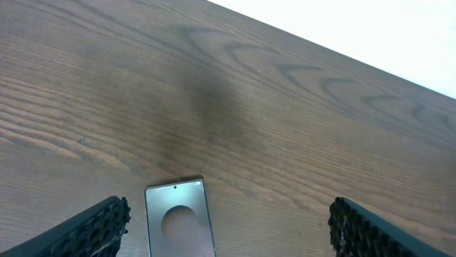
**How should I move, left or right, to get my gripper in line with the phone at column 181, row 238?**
Left

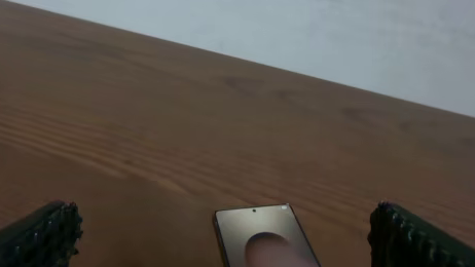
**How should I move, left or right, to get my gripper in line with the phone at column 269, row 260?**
Right

